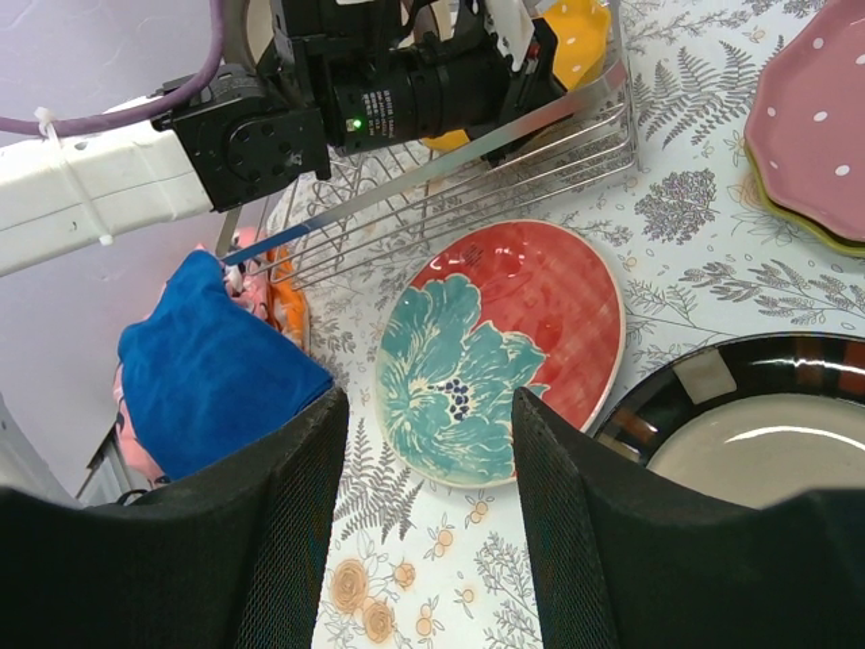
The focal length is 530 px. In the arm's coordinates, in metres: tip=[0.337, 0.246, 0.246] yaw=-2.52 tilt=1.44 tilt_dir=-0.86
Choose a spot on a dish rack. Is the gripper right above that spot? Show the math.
Dish rack: pixel (587, 149)
Spot straight below the gripper: (659, 528)
Error right in the picture ≈ 0.008 m (measured in the arm's xy plane; from this camera angle, the point appears left of the landing spot)
Error up in the picture ≈ 0.308 m
Picture right, in the arm's axes = (cos(yaw), sin(yaw)) = (cos(-2.52), sin(-2.52)) = (-0.813, -0.582)
Picture up, in the arm's axes = (-sin(yaw), cos(yaw)) = (0.582, -0.813)
Move = error right × picture right + error up × picture up = 0.008 × (-0.813, -0.582) + 0.308 × (0.582, -0.813) = (0.173, -0.255) m
New position = tip + move = (0.337, 0.246) + (0.173, -0.255) = (0.510, -0.009) m
Distance to move = √(0.173² + (-0.255)²) = 0.308 m
Lined up (within 0.02 m)? 0.308 ≥ 0.02, so no
